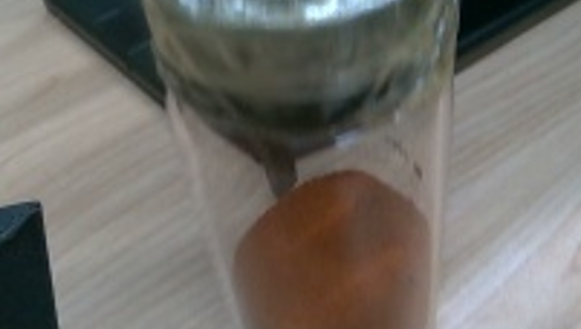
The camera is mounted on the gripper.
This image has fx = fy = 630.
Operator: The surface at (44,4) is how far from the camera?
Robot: 42.1 centimetres.
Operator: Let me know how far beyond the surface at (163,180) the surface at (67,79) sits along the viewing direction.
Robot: 7.1 centimetres.
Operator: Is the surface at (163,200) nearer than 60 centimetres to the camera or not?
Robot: Yes.
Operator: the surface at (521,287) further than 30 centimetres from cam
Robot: No.
